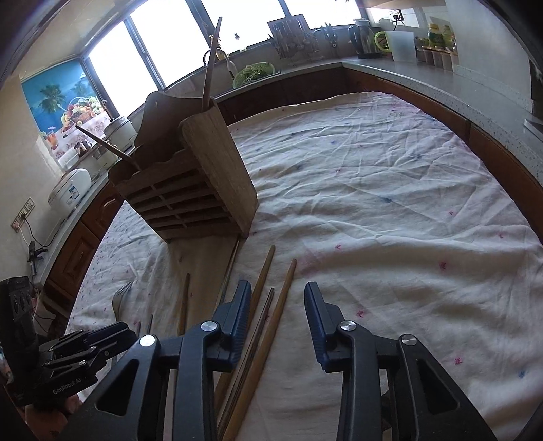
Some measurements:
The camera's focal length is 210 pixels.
What distance is point (176, 176) from the camera at (centimetres)? A rough figure will do. Reply in plain English.
About 18 centimeters from the camera.
Relative to the camera, is point (101, 199) nearer than point (230, 321)?
no
For the log: distance between point (101, 199) and point (176, 176) (centimetres)? A rough figure will do. Reply in plain English.
Best guess: 115 centimeters.
Is point (389, 147) more distant from the camera than 10 centimeters?
yes
